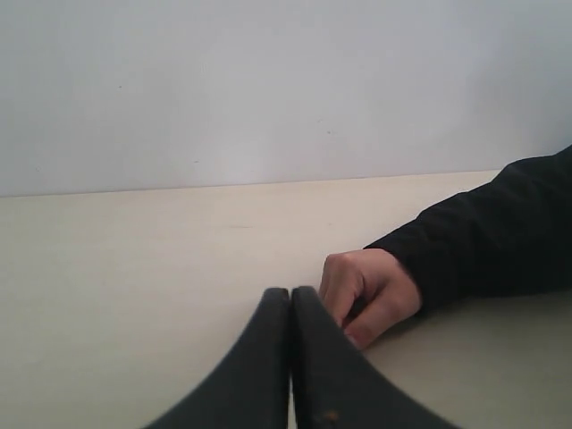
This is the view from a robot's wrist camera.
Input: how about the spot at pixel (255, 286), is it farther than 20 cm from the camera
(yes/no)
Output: Yes
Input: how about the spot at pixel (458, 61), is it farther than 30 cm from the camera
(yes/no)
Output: Yes
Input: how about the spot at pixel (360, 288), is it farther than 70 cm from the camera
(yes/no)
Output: No
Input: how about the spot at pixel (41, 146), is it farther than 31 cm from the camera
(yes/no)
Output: Yes
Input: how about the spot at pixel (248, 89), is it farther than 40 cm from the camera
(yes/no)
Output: Yes
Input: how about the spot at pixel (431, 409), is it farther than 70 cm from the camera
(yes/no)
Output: No
